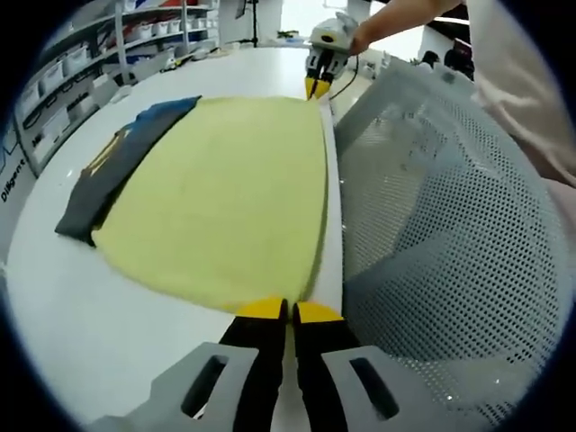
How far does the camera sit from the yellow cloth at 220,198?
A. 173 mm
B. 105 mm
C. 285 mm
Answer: A
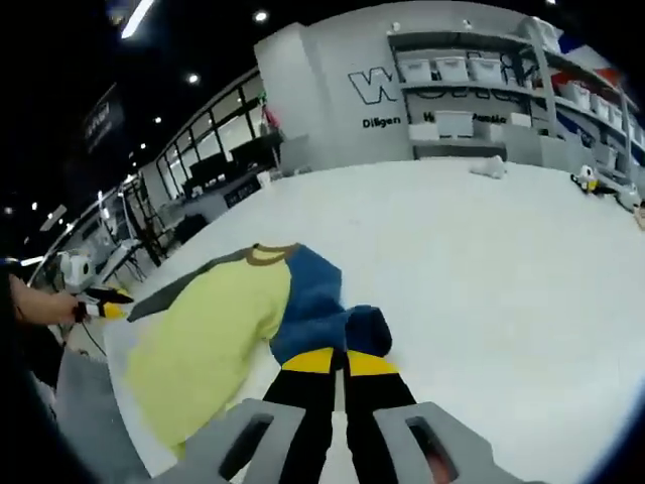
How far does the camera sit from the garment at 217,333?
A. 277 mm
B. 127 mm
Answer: A
